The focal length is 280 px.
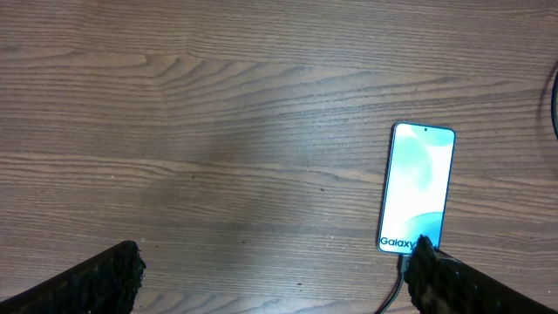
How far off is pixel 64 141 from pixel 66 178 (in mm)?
44

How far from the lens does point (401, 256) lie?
13.85 inches

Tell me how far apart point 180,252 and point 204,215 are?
2.16 inches

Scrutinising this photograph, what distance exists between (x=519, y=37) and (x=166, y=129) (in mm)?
446

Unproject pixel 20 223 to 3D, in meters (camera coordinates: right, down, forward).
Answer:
(-0.314, 0.080, 0.339)

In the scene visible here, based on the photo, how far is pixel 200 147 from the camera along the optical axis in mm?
340

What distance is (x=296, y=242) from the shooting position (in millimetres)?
348

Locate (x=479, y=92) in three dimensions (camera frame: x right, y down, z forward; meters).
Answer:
(0.247, -0.080, 0.347)

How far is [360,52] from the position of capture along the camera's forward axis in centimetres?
34.1

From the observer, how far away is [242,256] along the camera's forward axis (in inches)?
13.66

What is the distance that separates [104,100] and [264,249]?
0.865 feet

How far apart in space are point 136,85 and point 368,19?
289 millimetres

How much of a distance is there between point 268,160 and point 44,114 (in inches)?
10.81

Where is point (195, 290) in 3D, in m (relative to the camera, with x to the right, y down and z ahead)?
(-0.104, 0.163, 0.347)

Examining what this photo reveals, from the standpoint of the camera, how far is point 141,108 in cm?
33.7

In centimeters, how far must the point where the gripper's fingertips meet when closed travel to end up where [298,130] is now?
25.7

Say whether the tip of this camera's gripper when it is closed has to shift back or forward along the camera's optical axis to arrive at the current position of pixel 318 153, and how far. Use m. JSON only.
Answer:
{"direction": "forward", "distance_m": 0.249}

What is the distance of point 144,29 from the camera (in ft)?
1.095

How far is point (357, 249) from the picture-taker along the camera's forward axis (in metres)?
0.350

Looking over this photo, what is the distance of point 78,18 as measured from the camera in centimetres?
33.2

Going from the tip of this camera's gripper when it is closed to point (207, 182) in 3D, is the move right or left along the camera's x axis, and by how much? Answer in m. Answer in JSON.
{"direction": "left", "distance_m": 0.087}

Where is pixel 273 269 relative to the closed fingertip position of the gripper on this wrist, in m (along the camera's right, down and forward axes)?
(-0.007, 0.104, 0.253)
